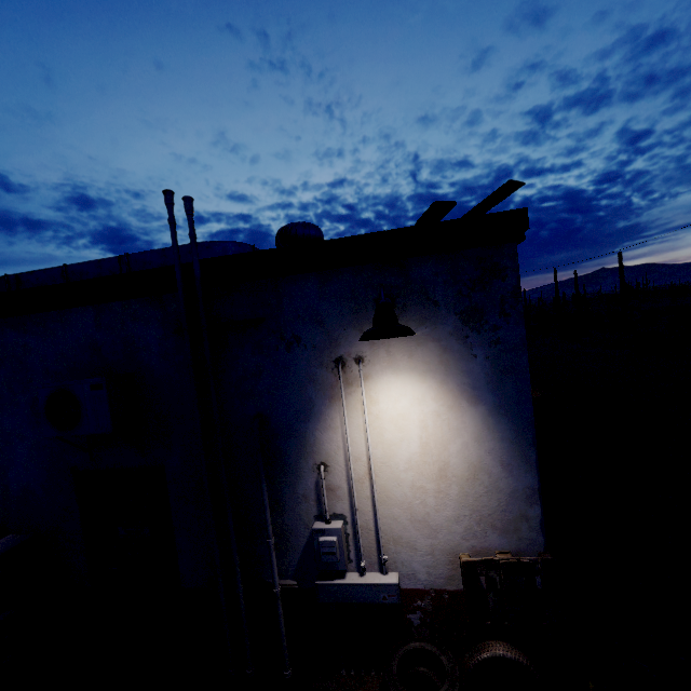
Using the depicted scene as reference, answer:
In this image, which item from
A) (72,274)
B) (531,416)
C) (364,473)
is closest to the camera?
(531,416)

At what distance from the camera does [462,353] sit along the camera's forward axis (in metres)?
3.17

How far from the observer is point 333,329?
3.34 meters

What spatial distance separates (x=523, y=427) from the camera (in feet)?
10.2

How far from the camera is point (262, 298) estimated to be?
11.3 feet

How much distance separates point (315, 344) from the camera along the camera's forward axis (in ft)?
11.1

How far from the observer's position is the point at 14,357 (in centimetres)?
393

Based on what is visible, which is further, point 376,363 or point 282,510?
point 282,510

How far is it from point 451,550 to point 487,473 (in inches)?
32.4

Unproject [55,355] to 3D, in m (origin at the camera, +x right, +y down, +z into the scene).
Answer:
(-3.23, 0.11, 3.85)

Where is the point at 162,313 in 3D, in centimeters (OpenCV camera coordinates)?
(-191, -33, 362)

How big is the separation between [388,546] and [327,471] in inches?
36.8

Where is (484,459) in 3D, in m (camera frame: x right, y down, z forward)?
(1.28, 1.05, 3.19)

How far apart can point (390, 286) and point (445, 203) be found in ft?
2.75

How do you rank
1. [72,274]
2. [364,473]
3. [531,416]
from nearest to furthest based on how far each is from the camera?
[531,416], [364,473], [72,274]

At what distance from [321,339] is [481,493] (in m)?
2.08

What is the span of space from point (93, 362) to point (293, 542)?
9.47 feet

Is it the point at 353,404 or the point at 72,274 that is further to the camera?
the point at 72,274

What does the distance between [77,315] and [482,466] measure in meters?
4.48

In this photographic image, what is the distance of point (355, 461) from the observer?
338cm

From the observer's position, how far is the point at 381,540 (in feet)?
10.9

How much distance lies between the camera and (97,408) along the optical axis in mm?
3312
